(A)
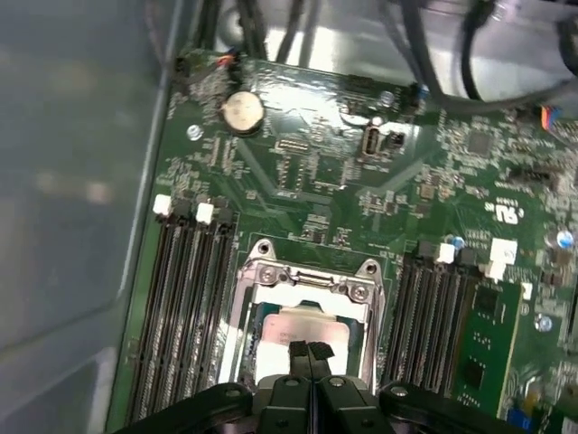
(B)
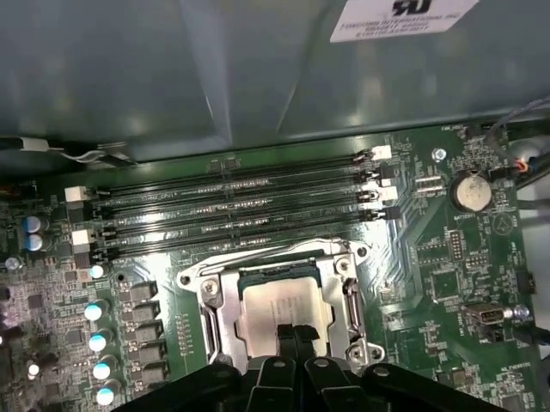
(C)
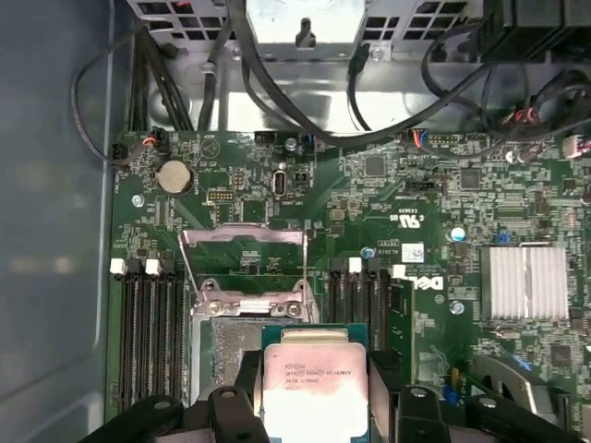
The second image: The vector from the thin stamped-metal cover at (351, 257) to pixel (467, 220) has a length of 7.1 cm.
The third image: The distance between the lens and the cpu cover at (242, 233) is 22.4 cm.
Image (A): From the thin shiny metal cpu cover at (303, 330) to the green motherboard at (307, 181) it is 7.4 cm.
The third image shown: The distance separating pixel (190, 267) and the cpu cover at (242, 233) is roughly 3.6 cm.
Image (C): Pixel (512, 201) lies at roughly 22.2 cm from the camera.
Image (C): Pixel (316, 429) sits 15.0 cm from the camera.
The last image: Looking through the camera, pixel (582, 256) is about 21.9 cm away.
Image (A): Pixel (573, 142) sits 18.5 cm from the camera.
